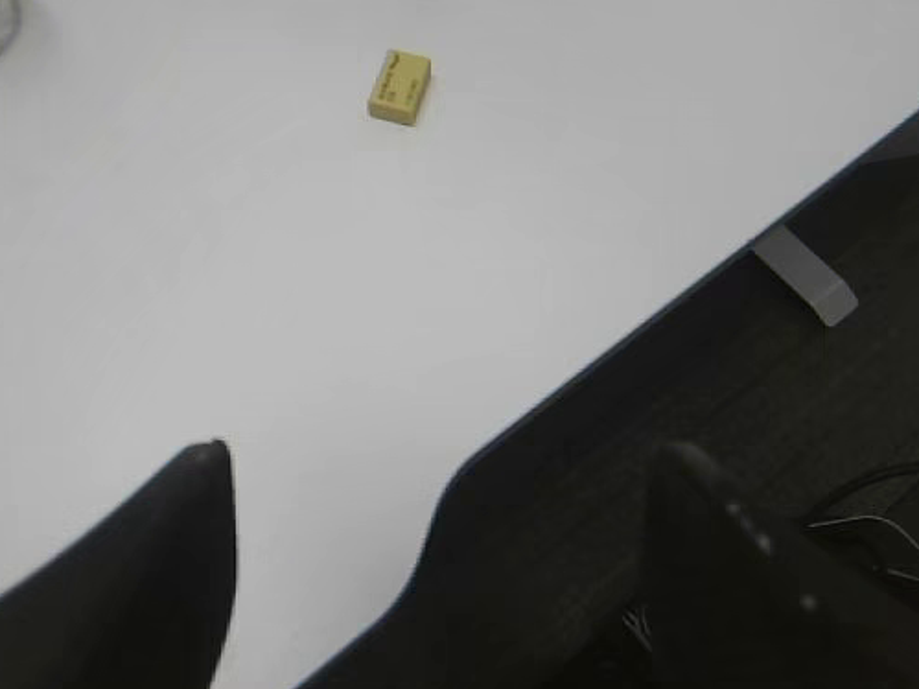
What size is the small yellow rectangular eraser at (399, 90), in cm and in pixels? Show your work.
True size ~ 3.3 cm
Edge pixels: (389, 120), (412, 54)
Size in pixels = sqrt((412 - 389)**2 + (120 - 54)**2) = 70 px
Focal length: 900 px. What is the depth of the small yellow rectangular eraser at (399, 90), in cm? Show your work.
Distance = focal length * true size / size in pixels = 900 * 3.3 / 70 = 42.4 cm
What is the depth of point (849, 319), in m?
1.155
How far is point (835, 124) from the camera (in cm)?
40.9
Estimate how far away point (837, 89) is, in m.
0.419
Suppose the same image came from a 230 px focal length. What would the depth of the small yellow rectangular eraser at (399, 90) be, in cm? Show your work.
Distance = focal length * true size / size in pixels = 230 * 3.3 / 70 = 10.8 cm
